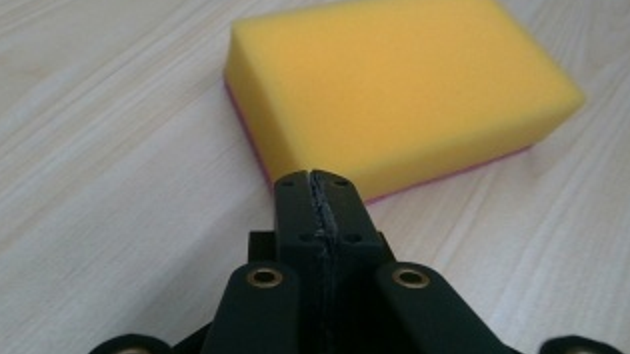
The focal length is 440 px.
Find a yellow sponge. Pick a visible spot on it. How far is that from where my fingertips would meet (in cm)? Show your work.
Where the fingertips would meet: pixel (309, 207), depth ~ 11.4 cm
Yellow sponge: pixel (397, 87), depth ~ 14.6 cm
Forward = object depth - fingertip depth = 14.6 - 11.4 = 3.2 cm
Right of the fingertips ~ 3.2 cm
Down from the fingertips ~ -3.8 cm
Total distance = sqrt(forward**2 + right**2 + down**2) = sqrt(3.2**2 + 3.2**2 + (-3.8)**2) = 5.9 cm
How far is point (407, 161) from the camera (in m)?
0.137
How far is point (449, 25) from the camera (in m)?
0.164
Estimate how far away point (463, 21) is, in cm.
16.6
